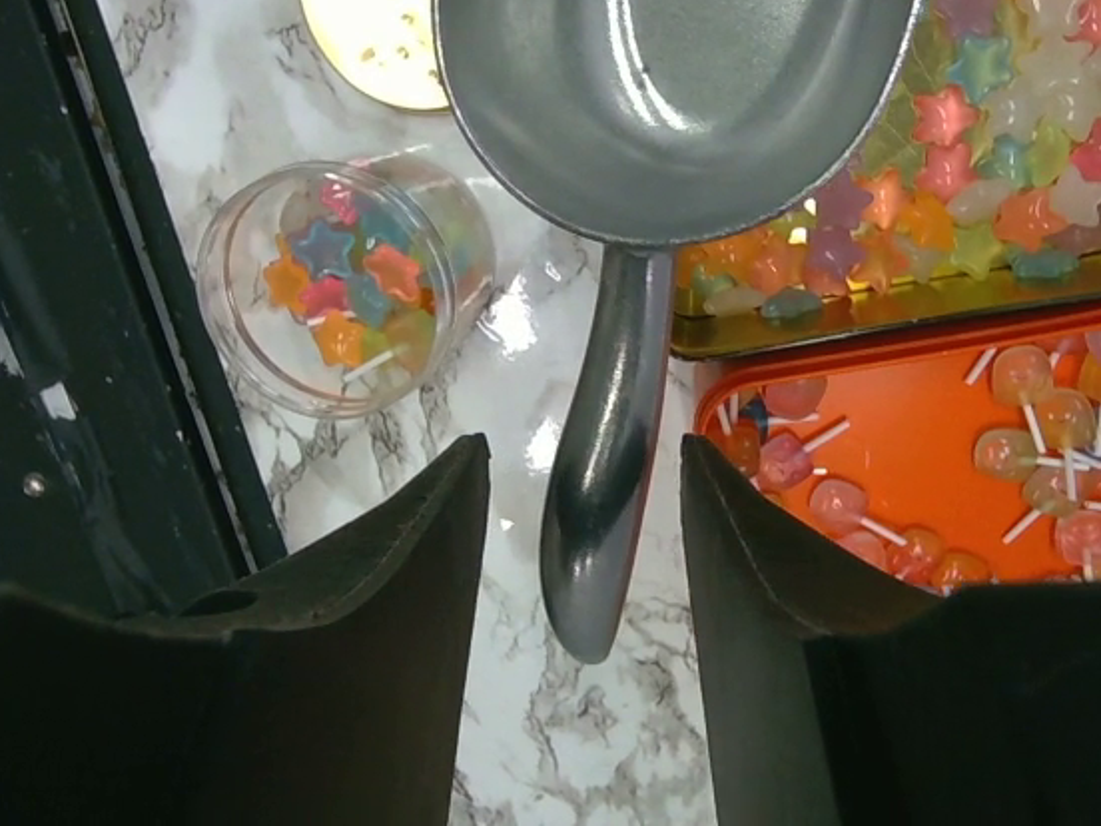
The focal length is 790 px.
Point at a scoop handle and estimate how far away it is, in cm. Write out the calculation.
Location: (599, 485)
Opposite edges: (560, 444), (650, 461)
Span in the image = √((650 - 560)² + (461 - 444)²) = 92 px
True span ≈ 1.7 cm
Distance = focal length × true span / span in the image = 790 × 1.7 / 92 = 14.6 cm
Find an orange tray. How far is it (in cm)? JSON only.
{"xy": [900, 388], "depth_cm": 29.9}
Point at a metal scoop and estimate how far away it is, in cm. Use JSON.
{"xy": [675, 42], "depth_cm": 14.8}
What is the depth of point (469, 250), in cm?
27.9
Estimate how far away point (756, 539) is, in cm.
9.4
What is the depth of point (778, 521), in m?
0.100
